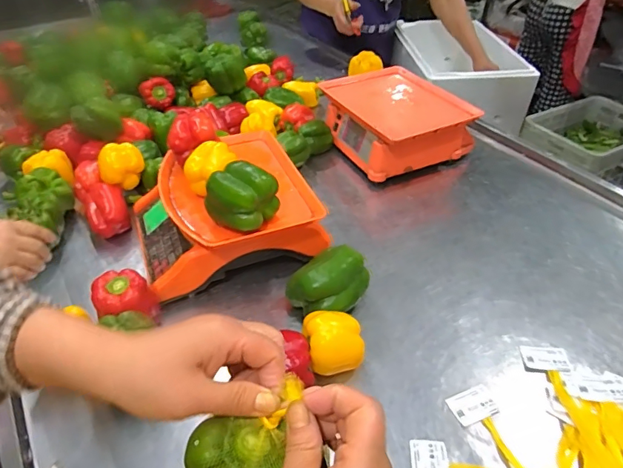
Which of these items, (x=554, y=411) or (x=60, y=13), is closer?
(x=554, y=411)

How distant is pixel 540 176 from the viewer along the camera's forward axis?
0.98 metres

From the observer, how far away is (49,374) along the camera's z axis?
28.0 centimetres

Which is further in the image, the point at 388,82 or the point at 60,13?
the point at 60,13

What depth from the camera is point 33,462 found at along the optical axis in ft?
1.72

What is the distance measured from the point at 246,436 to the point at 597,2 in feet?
8.66

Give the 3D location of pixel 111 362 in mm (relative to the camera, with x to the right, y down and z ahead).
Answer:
(-118, 76, 267)

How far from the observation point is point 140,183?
0.89m

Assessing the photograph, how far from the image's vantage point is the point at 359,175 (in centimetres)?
100.5

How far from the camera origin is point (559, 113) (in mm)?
2502

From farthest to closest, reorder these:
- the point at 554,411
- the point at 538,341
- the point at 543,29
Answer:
the point at 543,29 > the point at 538,341 > the point at 554,411

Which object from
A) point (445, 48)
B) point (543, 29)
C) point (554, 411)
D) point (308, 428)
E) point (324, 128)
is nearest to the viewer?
point (308, 428)

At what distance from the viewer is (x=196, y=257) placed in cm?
66.7

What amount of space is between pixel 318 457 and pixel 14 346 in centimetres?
19.5

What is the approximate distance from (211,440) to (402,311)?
45.3 cm

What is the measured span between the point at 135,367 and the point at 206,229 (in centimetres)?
41.4

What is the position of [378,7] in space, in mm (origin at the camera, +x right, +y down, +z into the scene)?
(227, -767, 1532)

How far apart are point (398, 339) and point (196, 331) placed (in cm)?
43.5

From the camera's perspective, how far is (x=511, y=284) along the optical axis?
29.28 inches

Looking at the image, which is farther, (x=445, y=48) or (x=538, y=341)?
(x=445, y=48)

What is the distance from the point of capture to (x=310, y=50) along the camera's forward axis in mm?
1565

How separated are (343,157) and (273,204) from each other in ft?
1.48

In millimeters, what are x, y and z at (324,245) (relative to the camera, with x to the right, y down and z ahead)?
(21, 19, 735)
